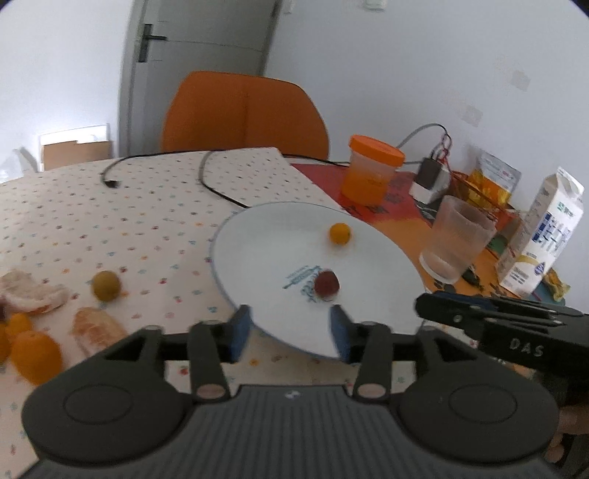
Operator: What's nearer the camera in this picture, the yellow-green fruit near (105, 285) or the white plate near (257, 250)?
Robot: The yellow-green fruit
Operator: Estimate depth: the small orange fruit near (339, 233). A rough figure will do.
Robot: 31 cm
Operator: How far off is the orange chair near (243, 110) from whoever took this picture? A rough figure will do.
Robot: 69 cm
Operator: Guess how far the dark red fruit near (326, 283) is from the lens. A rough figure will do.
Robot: 25 cm
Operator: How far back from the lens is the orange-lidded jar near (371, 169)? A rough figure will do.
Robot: 43 cm
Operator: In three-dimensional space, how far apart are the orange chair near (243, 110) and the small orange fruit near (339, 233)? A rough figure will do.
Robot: 56 cm
